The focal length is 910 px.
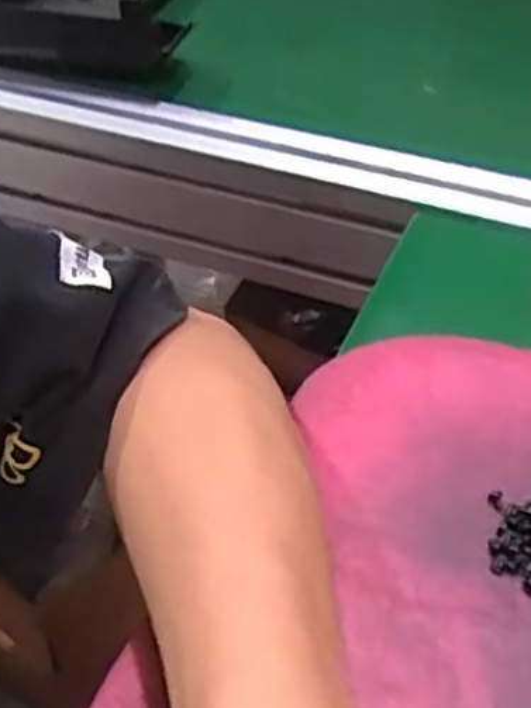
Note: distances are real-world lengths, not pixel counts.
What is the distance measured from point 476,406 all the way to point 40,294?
163 mm

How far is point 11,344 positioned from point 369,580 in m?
0.135

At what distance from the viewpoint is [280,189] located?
49.0 centimetres

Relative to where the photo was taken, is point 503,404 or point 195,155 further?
point 195,155

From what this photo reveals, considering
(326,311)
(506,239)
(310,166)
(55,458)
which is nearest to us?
(55,458)

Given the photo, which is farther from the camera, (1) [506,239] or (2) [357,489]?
(1) [506,239]

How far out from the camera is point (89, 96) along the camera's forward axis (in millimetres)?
534

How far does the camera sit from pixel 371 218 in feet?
1.551

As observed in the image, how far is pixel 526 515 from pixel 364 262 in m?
0.224

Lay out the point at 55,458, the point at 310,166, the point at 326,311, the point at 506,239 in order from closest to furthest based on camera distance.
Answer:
the point at 55,458 → the point at 506,239 → the point at 310,166 → the point at 326,311

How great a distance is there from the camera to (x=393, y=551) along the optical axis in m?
0.297

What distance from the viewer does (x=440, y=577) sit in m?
0.289

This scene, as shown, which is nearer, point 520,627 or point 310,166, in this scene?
point 520,627

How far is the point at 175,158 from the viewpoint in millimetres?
510

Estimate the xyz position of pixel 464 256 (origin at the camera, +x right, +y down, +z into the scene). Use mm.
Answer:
(99, -48, 449)

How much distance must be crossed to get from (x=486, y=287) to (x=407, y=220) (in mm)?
52

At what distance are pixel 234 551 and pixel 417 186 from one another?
291 millimetres

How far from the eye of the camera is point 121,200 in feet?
1.790

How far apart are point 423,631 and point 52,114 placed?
1.270 ft

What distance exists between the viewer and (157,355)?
0.305 m

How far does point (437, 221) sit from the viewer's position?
44.9cm

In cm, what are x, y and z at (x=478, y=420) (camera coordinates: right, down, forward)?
(7.9, 2.4, 33.4)

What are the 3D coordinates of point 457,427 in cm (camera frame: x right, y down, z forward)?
(7.0, 2.7, 33.2)
